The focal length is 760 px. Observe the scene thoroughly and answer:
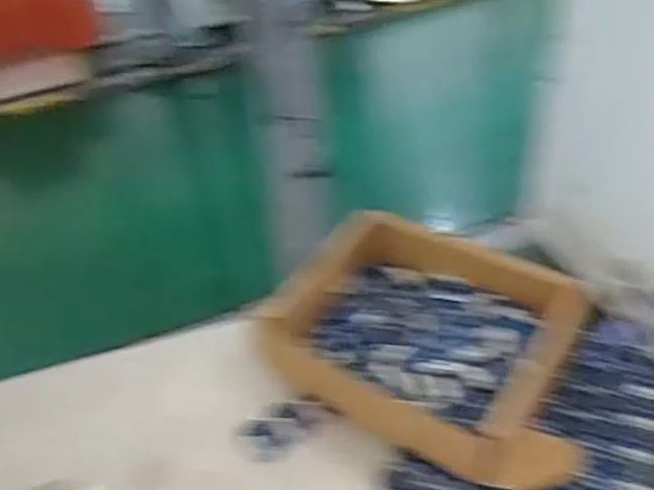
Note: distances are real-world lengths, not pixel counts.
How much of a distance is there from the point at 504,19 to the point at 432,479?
2.176 ft

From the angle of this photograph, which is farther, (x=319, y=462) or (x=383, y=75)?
(x=383, y=75)

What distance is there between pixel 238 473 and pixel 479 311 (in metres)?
0.19

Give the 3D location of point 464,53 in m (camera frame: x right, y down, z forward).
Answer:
(0.170, -0.236, 0.951)

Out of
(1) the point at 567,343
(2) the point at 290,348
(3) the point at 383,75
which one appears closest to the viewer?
(1) the point at 567,343

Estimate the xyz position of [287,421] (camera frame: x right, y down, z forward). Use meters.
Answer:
(-0.026, 0.115, 0.490)

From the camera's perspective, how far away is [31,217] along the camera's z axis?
3.602 feet

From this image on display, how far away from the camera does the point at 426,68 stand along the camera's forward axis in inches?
37.21

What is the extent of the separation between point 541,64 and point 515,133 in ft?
0.29

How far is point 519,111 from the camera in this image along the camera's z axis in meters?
0.98

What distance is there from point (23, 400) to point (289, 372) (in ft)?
0.58

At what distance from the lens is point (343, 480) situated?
0.46 meters

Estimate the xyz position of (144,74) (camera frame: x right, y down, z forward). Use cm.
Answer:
(-21.8, -20.3, 90.5)

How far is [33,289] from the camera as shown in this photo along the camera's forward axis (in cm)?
112.2

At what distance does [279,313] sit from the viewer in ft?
1.71

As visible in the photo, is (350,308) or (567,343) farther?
(350,308)

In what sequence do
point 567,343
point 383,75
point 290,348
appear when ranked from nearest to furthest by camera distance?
point 567,343 < point 290,348 < point 383,75

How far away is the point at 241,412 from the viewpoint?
0.49 meters

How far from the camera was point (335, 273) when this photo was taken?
55.0cm

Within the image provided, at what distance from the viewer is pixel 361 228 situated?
552 millimetres

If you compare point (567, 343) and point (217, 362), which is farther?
point (217, 362)

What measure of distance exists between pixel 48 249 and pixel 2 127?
191 mm

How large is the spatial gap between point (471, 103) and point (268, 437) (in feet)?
2.01
